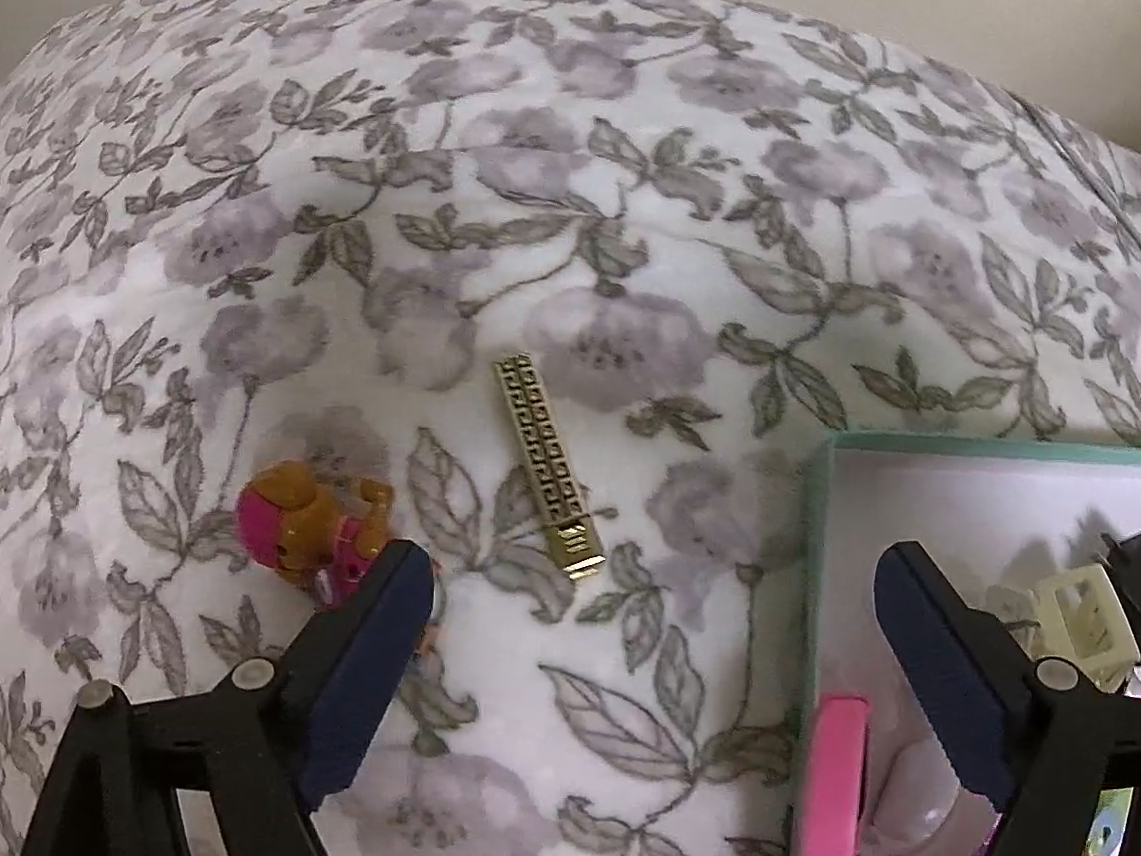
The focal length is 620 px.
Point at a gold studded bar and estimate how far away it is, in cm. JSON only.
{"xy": [566, 523], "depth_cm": 19.6}
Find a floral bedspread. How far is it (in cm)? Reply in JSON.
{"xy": [255, 221], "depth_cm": 24.7}
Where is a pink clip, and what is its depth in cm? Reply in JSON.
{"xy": [832, 798], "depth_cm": 13.9}
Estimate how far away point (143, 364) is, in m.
0.217
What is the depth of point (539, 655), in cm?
19.4
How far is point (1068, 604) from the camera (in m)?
0.191
